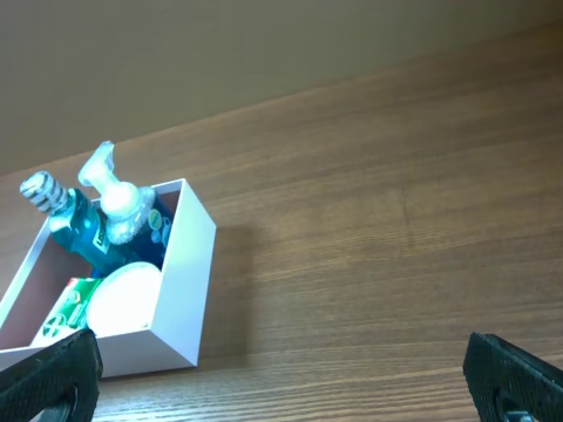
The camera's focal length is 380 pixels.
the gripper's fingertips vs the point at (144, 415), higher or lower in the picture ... higher
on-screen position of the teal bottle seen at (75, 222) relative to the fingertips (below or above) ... above
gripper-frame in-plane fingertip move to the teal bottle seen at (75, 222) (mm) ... left 226; down 103
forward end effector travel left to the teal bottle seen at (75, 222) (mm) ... 278
